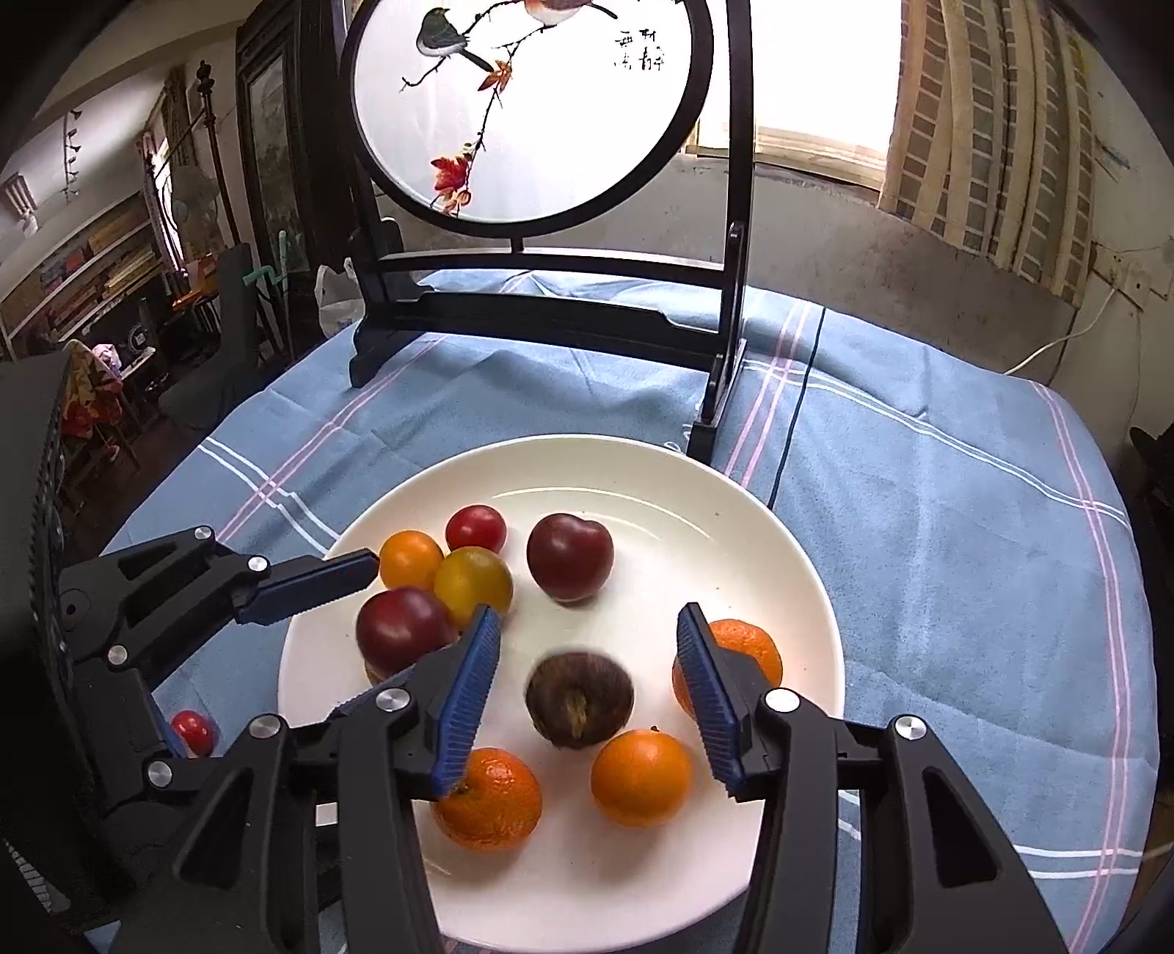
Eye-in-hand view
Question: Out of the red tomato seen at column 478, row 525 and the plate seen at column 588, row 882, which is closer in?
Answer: The plate.

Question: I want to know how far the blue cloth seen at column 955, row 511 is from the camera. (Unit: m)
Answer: ~0.243 metres.

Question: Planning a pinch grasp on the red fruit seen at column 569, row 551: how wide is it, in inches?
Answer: ~1.6 inches.

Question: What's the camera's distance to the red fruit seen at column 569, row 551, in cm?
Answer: ~20.2 centimetres.

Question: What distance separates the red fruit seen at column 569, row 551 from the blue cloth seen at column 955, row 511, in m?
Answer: ~0.272 metres.

